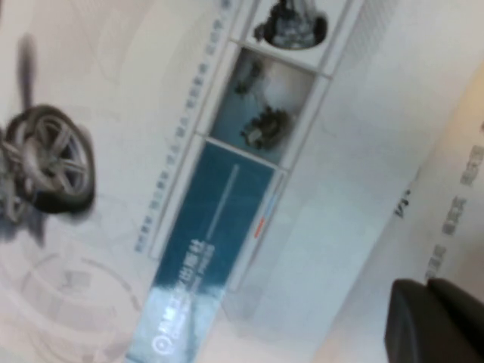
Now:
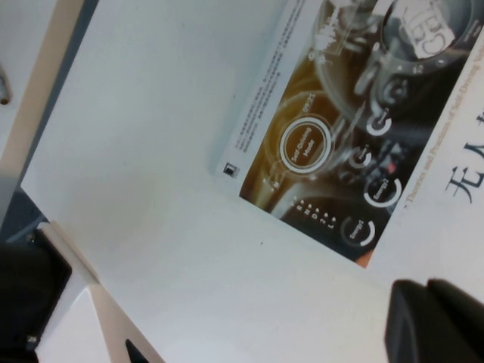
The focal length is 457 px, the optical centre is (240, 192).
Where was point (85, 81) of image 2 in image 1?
out of view
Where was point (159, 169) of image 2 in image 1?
out of view
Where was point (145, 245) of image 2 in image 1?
out of view
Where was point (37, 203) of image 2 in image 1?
out of view
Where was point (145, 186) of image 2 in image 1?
out of view
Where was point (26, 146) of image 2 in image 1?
out of view
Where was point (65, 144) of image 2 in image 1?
out of view
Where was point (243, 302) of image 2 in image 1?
out of view
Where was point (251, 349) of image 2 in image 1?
out of view
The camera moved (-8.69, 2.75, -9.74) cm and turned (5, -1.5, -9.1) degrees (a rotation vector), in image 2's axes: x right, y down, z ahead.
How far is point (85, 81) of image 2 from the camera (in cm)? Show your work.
In image 1: out of view, so can't triangulate
Depth by eye ≈ 50.9 cm
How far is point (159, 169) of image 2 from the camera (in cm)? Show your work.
In image 1: out of view, so can't triangulate
Depth by eye ≈ 41.0 cm
